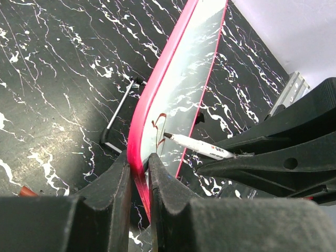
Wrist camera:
Check the photo: how much farther is the surface at 146,51 than the marker at pixel 197,147? Report lengths in cm.
Answer: 29 cm.
Looking at this photo, what's the depth of the surface at 58,24? Report lengths in cm.
Answer: Somewhere near 38 cm.
Check whether the distance from the camera to the surface at 60,14 is below 20 cm. Return a boolean.
Answer: False
Can you tell how far the surface at 283,102 is from the camera? Report lengths in cm.
Answer: 70 cm, roughly.
Between the surface at 332,16 and the surface at 210,82, what's the distance? Report lengths in cm.
Answer: Roughly 40 cm in a straight line.
Would you say the surface at 332,16 or the surface at 318,132 is farther from the camera?
Answer: The surface at 332,16 is farther.
what depth is the surface at 210,82 at
Report lengths in cm.
Answer: Roughly 55 cm.
how far the marker at pixel 197,147 from the surface at 146,51
Report lengths in cm.
Answer: 34 cm
